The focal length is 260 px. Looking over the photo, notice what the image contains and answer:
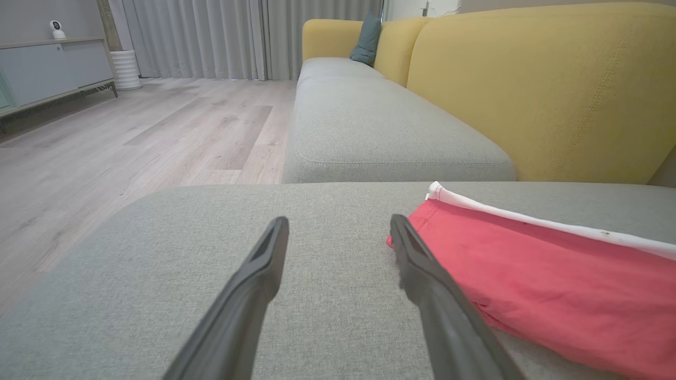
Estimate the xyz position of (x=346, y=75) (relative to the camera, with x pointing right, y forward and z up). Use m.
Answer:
(0.050, 1.478, 0.724)

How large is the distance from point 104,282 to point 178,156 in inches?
50.18

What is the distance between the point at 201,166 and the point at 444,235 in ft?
4.064

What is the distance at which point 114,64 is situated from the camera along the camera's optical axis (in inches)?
93.52

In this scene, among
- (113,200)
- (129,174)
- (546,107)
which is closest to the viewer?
(546,107)

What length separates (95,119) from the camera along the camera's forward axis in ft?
5.758

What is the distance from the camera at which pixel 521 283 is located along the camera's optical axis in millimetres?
208

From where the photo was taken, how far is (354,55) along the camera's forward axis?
2.188 metres

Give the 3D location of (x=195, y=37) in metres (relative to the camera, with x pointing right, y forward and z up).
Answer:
(-1.730, 3.045, 1.991)

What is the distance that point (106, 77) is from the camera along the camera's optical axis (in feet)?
7.176

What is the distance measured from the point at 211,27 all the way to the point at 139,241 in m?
3.681

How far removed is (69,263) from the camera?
0.839 feet

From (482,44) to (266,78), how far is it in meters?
3.077

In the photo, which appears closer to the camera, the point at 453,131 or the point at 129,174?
the point at 453,131

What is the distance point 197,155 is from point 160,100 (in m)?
1.461

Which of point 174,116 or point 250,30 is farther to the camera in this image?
point 250,30

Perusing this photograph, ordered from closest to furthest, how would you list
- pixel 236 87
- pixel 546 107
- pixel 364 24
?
pixel 546 107, pixel 364 24, pixel 236 87

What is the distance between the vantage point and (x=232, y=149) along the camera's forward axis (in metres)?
1.412

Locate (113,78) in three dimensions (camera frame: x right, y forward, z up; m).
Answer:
(-2.060, 2.275, 1.131)

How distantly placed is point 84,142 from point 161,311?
5.987ft

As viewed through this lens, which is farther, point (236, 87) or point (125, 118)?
point (236, 87)

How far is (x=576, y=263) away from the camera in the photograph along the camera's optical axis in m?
0.227

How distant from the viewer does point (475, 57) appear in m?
0.840
